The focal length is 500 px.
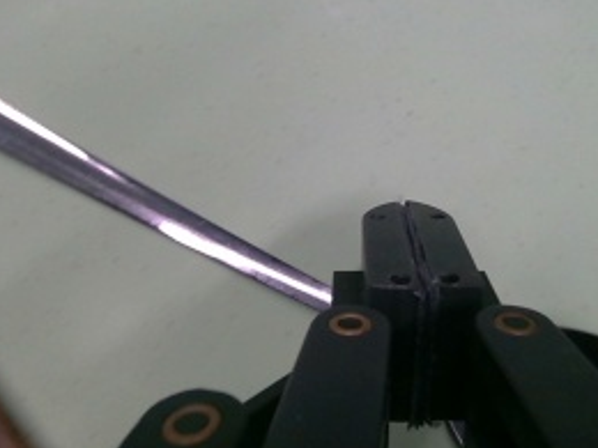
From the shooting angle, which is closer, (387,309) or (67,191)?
(387,309)

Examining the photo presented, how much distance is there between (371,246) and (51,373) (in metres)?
0.07

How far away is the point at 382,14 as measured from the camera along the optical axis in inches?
5.43

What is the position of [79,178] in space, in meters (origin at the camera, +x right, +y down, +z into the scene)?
(-0.051, -0.011, 0.122)

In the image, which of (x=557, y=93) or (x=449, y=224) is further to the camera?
(x=557, y=93)

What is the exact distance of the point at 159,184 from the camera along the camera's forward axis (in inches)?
4.77

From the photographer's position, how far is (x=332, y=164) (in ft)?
0.40

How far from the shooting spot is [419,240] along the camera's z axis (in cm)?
8.7

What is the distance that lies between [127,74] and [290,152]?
0.154 ft

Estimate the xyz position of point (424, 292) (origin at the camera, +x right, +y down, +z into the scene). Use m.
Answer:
(0.020, 0.011, 0.077)

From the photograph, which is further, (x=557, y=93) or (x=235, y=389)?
(x=557, y=93)

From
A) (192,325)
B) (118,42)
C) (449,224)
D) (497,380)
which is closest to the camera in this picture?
(497,380)

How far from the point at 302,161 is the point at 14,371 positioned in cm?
7.5

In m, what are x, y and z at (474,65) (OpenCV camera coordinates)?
(0.049, -0.044, 0.133)

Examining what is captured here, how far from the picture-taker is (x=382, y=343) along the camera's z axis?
68 mm

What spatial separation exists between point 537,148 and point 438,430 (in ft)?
0.26

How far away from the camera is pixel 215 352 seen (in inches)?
4.28

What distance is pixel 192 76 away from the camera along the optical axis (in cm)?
13.1

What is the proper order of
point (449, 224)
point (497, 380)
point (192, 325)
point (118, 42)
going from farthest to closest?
1. point (118, 42)
2. point (192, 325)
3. point (449, 224)
4. point (497, 380)

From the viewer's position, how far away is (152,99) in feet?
0.42

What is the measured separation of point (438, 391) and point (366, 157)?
0.06m

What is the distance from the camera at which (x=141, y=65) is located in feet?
0.43
